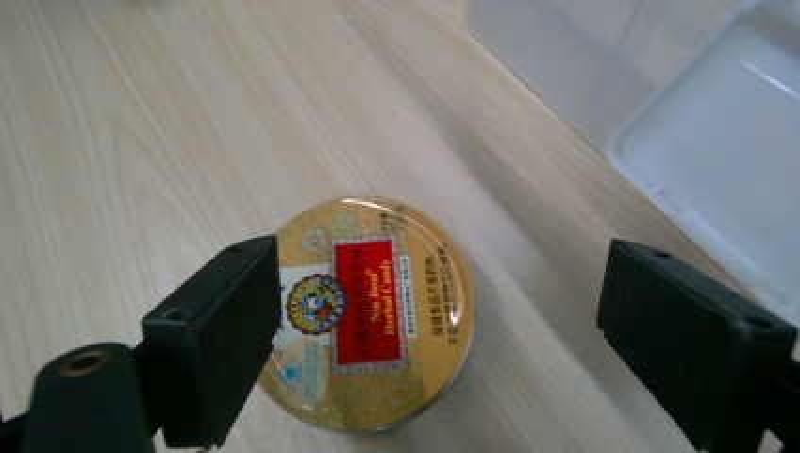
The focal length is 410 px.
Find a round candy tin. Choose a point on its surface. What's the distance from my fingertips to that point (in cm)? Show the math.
Where the fingertips would meet: at (431, 250), depth ~ 11.2 cm
Round candy tin: at (370, 342), depth ~ 11.5 cm
Forward = object depth - fingertip depth = 11.5 - 11.2 = 0.3 cm
Right of the fingertips ~ -1.7 cm
Down from the fingertips ~ 2.6 cm
Distance = sqrt(forward**2 + right**2 + down**2) = sqrt(0.3**2 + (-1.7)**2 + 2.6**2) = 3.1 cm
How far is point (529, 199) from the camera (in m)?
0.157
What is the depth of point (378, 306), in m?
0.119
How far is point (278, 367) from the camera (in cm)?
11.4
